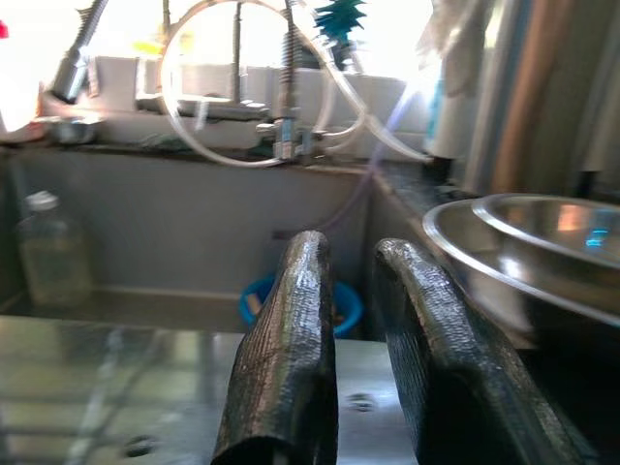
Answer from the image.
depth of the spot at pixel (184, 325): 570mm
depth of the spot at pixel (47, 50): 567mm
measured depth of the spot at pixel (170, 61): 527mm
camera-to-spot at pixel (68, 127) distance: 554mm
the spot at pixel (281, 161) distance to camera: 394mm
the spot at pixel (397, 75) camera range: 546mm
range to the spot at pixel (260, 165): 543mm
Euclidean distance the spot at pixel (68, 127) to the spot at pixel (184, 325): 330mm
